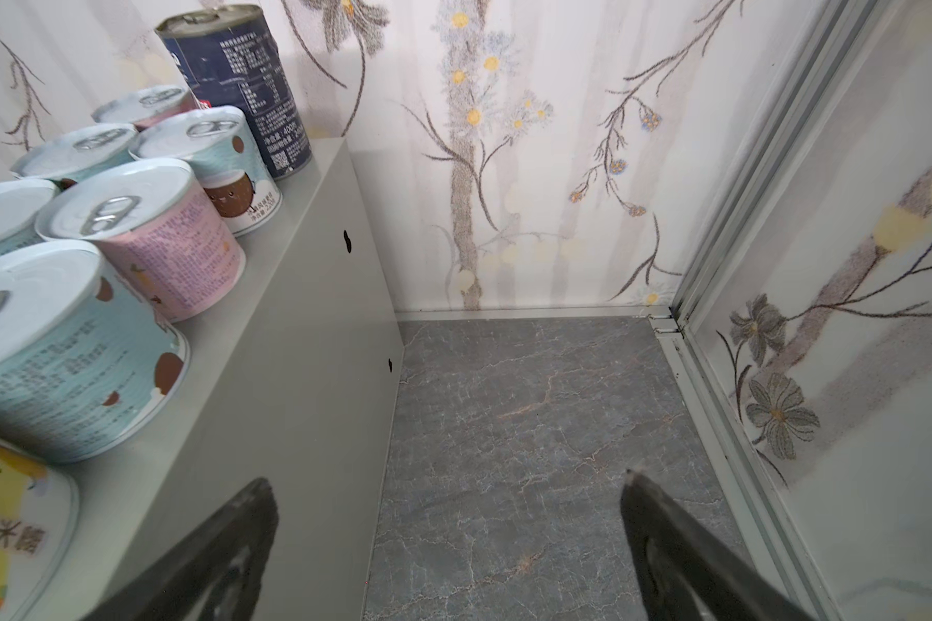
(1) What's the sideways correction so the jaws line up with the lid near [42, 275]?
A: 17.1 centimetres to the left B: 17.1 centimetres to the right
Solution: A
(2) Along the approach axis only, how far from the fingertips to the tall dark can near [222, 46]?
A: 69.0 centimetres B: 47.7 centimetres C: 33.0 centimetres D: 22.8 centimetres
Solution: D
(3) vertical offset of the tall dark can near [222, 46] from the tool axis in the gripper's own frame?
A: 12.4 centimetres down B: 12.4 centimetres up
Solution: B
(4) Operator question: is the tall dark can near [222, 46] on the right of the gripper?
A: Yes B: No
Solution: B
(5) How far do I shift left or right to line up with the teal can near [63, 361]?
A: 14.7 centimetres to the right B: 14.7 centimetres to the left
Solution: B
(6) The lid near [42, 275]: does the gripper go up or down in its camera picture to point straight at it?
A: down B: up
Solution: B
